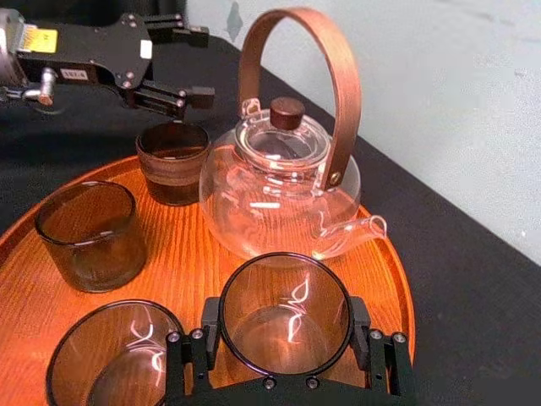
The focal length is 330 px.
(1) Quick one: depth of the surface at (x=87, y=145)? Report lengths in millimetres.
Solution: 402 mm
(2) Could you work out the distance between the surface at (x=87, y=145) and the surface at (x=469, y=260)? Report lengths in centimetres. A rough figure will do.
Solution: 44 cm
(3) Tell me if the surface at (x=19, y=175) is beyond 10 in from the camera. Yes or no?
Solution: yes
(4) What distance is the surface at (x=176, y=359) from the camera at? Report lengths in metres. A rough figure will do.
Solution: 0.14 m
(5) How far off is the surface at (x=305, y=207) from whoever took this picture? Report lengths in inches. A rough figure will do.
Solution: 10 in
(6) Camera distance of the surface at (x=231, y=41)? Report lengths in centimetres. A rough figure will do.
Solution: 74 cm
